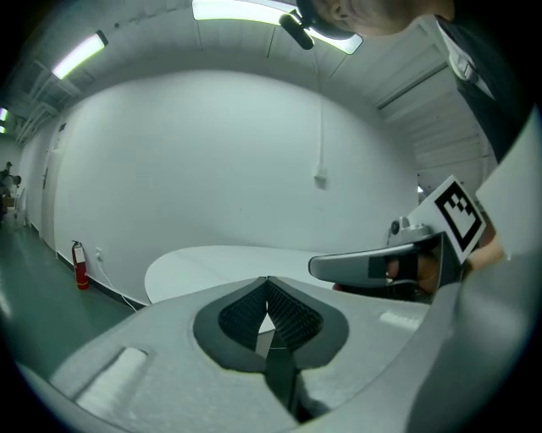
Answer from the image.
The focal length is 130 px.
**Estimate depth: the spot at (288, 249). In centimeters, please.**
That's 83.3 cm.

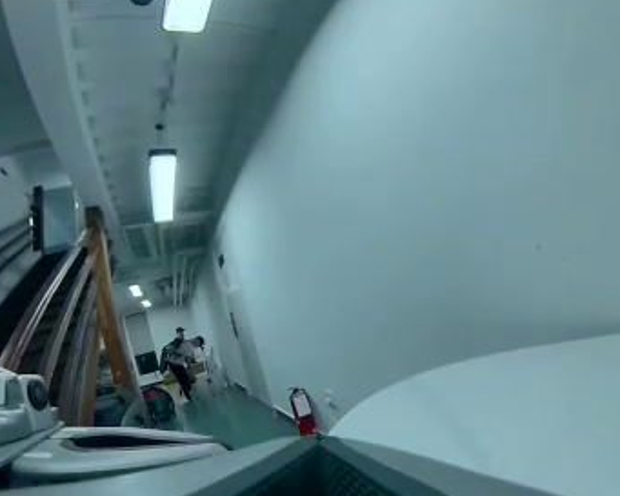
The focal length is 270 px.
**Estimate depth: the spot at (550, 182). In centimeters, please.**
That's 48.5 cm.

